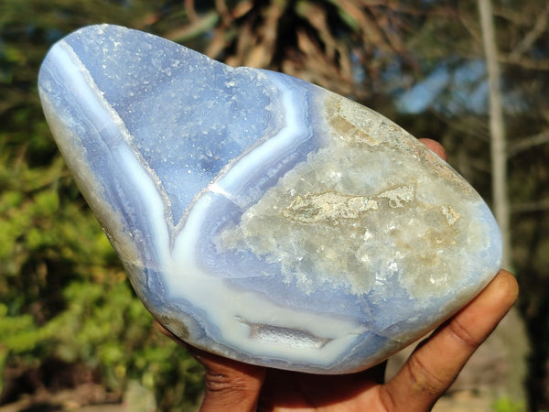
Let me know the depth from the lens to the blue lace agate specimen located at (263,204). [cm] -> 26.1 cm.
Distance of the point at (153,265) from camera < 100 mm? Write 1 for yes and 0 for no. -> 0
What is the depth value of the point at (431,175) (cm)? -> 27.2 cm.
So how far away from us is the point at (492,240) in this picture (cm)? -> 27.0 cm.
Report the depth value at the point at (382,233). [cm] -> 26.3 cm.
